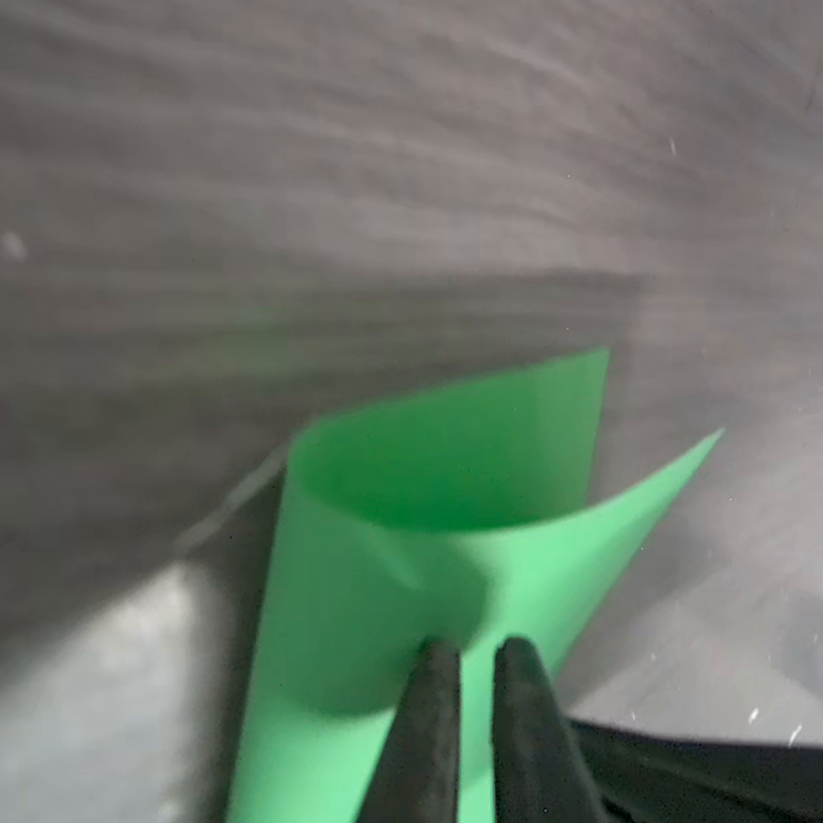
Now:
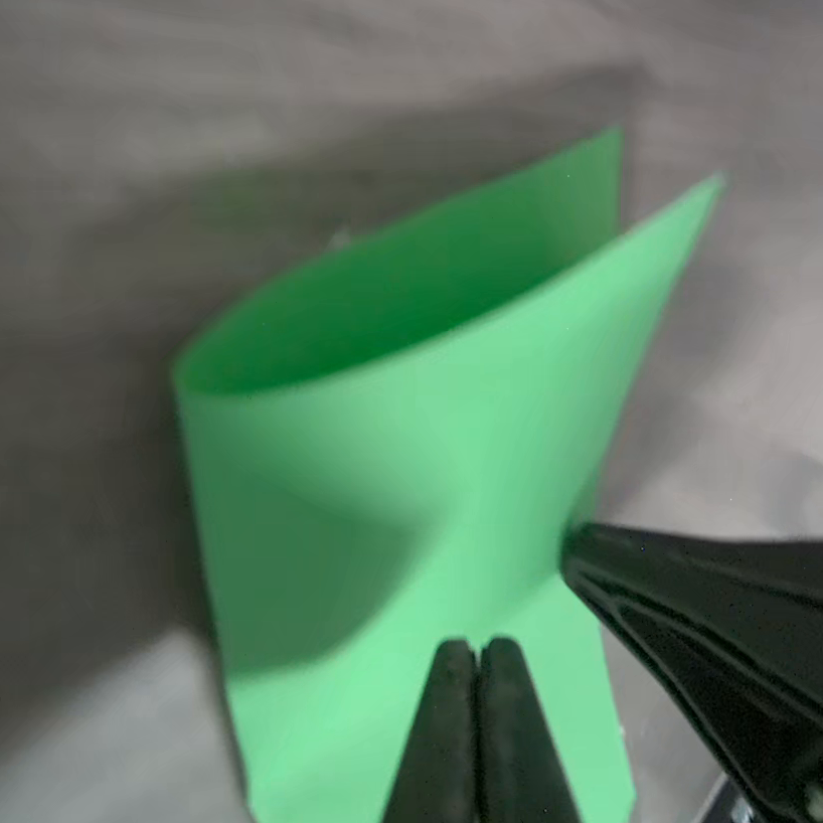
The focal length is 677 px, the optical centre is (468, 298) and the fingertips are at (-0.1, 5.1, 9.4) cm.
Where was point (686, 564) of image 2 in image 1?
[631, 759]
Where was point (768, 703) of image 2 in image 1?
out of view
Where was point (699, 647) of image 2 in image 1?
out of view
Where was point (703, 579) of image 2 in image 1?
[647, 774]
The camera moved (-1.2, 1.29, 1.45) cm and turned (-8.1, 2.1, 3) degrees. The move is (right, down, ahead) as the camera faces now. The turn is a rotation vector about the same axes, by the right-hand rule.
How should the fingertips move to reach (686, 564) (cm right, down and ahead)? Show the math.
In image 1: (631, 759)
Lens distortion: small
Without the rotation = (631, 759) rotated by (8.1, -2.1, -3) degrees = (613, 620)
Parallax in x = 613 - 686 = -73 px
Pixels from centre = 613 - 468 = 145 px
Depth = (focal length × move right - pixels from centre × move ahead) / parallax = (677 × (-1.2) - 145 × 1.45) / (-73) = (-812.4 - 210.25) / (-73) = -1022.65 / (-73) = 14.0 cm
Right of the camera ≈ 4.5 cm
Down from the camera ≈ 5.2 cm
From the fingertips = (right, down, depth) - fingertips = (4.5, 5.2, 14.0) - (-0.1, 5.1, 9.4) = (4.6, 0.1, 4.6) cm
Between the fingers? no
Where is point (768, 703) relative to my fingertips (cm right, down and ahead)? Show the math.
In image 1: out of view, so can't triangulate
Estimated depth ≈ 14.8 cm
Right of the camera ≈ 6.5 cm
Down from the camera ≈ 8.3 cm
From the fingertips = (right, down, depth) - fingertips = (6.5, 8.3, 14.8) - (-0.1, 5.1, 9.4) = (6.6, 3.2, 5.4) cm
Between the fingers? no
